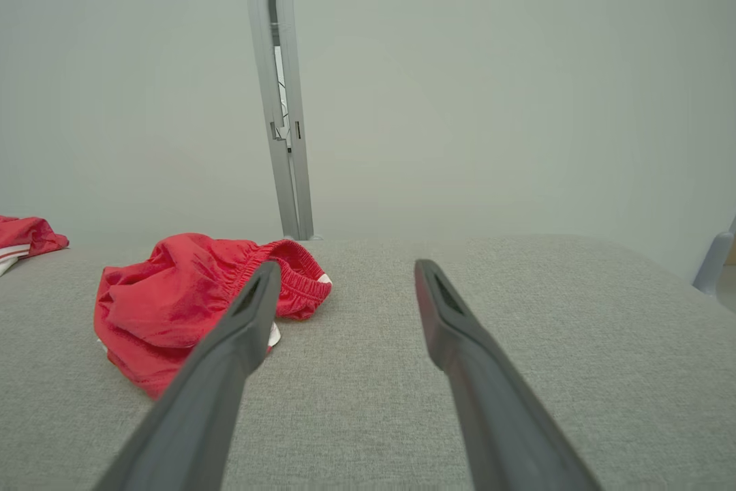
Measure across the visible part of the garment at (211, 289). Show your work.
Physical size ≈ 18.3 cm
Edge pixels: (105, 346), (298, 244)
Size in pixels = √((298 − 105)² + (346 − 244)²) = 218 px
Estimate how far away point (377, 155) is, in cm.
71.3
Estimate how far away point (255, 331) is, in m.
0.084
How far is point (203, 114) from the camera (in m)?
0.698
